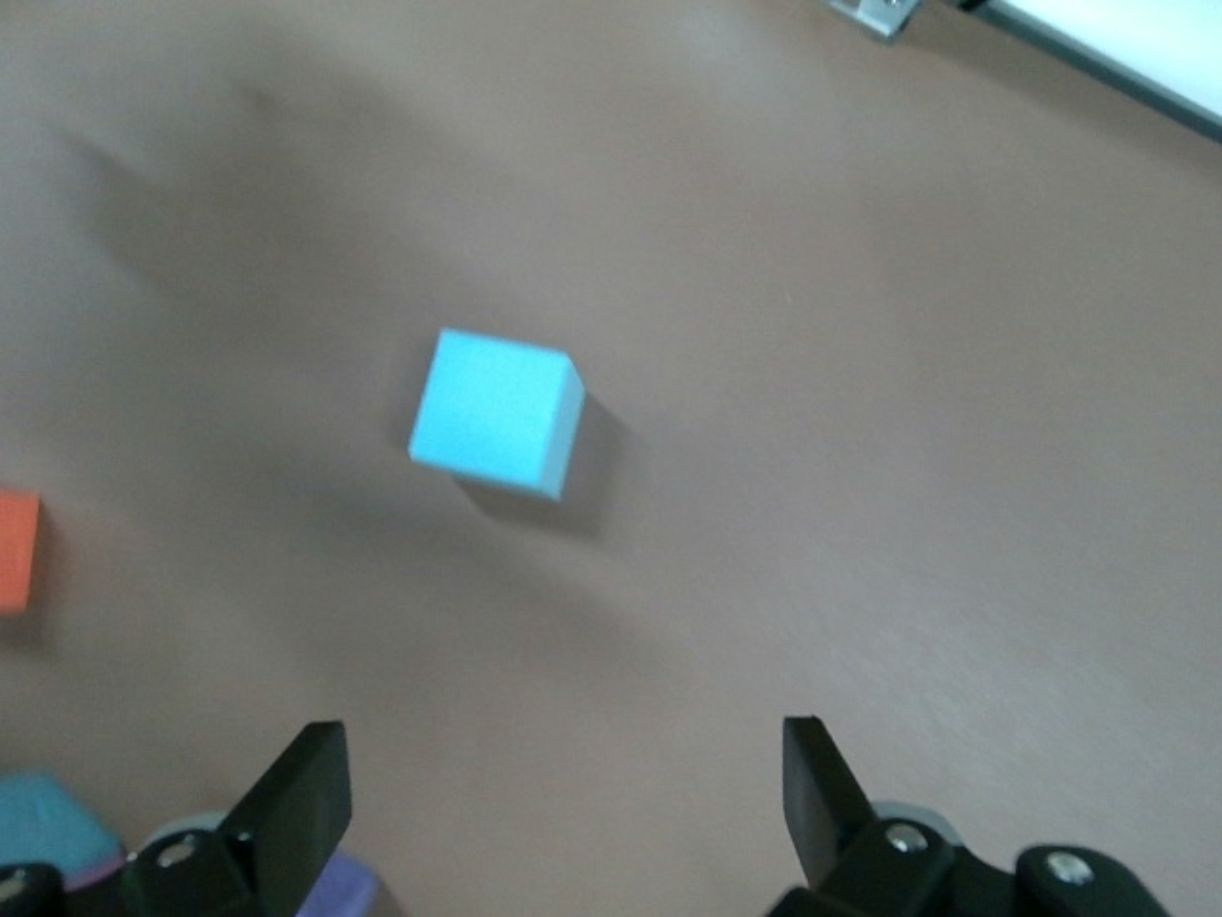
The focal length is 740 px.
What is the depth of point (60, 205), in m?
0.430
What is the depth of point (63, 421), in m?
0.407
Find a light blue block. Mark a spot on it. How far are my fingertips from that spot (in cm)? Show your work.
Where the fingertips would meet: pixel (566, 730), depth ≈ 16.4 cm
Light blue block: pixel (499, 409), depth ≈ 32.1 cm
Ahead = object depth − fingertip depth = 32.1 − 16.4 = 15.7 cm
Right of the fingertips ≈ -3.9 cm
Down from the fingertips ≈ -8.2 cm
Distance = √(ahead² + right² + down²) = √(15.7² + (-3.9)² + (-8.2)²) = 18.1 cm
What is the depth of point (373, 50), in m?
0.428
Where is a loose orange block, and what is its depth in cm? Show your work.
Pixel: (18, 551)
Edges: (21, 491), (21, 612)
Apparent size = 612 − 491 = 121 px
Real size ≈ 6.4 cm
Depth = focal length × real size / apparent size = 740 × 6.4 / 121 = 39.1 cm
